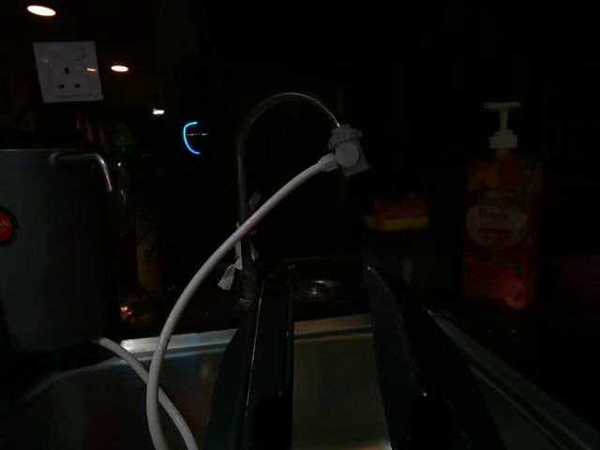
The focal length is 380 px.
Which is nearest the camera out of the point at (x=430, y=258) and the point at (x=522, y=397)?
When the point at (x=430, y=258) and the point at (x=522, y=397) are compared by distance to the camera, the closer is the point at (x=522, y=397).
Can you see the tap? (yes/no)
Yes.
